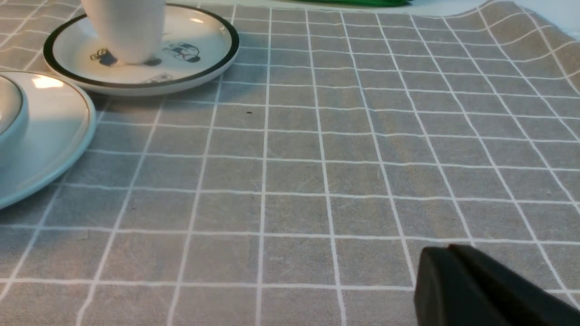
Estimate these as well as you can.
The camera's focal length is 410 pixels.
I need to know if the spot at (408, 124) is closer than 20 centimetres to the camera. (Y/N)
N
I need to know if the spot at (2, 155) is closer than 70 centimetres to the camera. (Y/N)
Y
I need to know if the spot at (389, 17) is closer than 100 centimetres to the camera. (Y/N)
Y
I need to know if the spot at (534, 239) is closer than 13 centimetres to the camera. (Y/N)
N
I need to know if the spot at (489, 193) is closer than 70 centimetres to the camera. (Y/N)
Y
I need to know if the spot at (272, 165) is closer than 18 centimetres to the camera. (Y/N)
N
